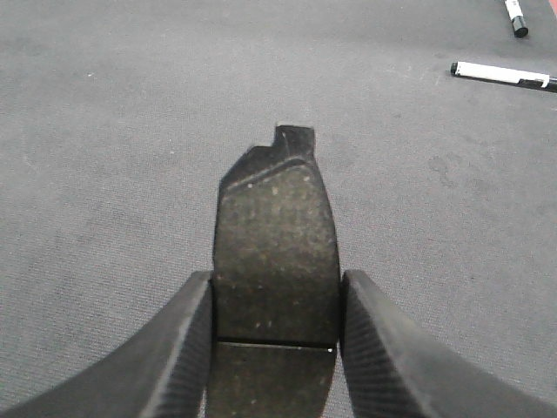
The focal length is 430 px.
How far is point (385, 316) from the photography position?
3.53 inches

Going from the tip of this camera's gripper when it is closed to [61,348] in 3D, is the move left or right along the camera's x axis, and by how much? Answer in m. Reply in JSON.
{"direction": "left", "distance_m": 0.143}

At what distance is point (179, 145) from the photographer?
0.429 metres

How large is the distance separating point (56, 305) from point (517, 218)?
1.225 feet

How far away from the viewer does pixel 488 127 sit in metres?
0.456

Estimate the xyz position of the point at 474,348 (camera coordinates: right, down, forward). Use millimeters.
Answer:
(133, 104, 294)

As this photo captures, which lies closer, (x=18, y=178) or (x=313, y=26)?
(x=18, y=178)

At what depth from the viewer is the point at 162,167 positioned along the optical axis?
0.407 m

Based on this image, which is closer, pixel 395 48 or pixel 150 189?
pixel 150 189

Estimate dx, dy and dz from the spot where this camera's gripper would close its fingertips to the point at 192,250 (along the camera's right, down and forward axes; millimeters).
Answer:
(-68, 14, 221)

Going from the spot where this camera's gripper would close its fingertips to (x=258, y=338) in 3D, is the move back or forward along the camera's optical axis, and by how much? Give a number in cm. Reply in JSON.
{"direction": "back", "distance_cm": 3.8}

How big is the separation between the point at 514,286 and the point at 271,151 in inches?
11.64

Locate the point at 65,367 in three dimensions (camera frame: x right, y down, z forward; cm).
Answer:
(-13.6, 11.0, 27.7)

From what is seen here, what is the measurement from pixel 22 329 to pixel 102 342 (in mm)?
56

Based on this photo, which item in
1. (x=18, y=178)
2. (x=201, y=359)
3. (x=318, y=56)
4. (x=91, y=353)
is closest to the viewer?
(x=201, y=359)

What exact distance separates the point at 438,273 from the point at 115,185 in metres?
0.284

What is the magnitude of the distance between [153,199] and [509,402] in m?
0.347

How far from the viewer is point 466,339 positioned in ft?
0.980

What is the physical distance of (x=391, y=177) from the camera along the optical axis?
406 mm

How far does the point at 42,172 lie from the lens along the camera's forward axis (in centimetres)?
39.5

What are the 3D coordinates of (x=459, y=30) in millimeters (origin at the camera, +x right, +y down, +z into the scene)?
(248, -225, 591)

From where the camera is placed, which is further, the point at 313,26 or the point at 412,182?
the point at 313,26

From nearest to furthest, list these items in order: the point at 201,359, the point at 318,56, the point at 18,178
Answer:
the point at 201,359 → the point at 18,178 → the point at 318,56

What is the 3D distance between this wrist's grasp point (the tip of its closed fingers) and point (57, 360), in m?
0.227

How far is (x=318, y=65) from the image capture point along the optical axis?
52.8cm

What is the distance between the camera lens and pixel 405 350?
0.253 ft
